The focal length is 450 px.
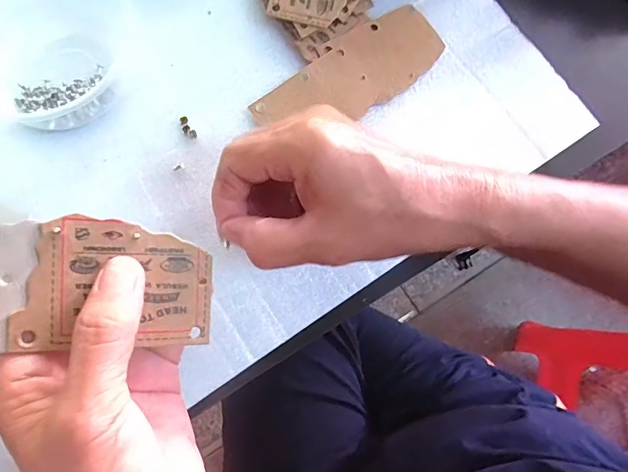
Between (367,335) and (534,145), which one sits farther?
(367,335)

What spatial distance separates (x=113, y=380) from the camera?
6.31 inches

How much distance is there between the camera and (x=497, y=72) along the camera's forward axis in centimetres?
31.9

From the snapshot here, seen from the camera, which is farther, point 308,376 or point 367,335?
point 367,335

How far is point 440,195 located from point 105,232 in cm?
14.6

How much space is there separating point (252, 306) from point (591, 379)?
1.03 meters

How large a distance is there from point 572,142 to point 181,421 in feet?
0.97

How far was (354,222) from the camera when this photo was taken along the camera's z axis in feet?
0.67

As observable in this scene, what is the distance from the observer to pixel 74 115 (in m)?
0.29

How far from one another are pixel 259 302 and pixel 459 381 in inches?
10.25

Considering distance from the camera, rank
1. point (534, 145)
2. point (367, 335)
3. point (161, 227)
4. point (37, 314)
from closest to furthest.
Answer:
point (37, 314)
point (161, 227)
point (534, 145)
point (367, 335)

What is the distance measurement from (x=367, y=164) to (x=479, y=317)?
0.91 m

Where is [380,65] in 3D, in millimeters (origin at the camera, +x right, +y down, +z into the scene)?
(45, -115, 311)

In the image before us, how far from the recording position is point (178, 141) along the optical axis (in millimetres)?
292

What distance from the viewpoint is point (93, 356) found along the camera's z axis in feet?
0.52

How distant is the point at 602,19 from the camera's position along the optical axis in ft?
1.19

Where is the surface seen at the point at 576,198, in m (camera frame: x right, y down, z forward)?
(0.124, -0.018, 0.221)

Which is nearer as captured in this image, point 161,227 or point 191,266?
point 191,266

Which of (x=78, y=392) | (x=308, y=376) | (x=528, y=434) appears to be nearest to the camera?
(x=78, y=392)

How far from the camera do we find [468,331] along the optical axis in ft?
3.37

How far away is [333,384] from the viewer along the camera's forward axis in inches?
16.61

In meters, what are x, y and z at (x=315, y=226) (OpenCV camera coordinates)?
(0.001, -0.004, 0.205)

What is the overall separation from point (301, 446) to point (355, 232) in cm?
26.3
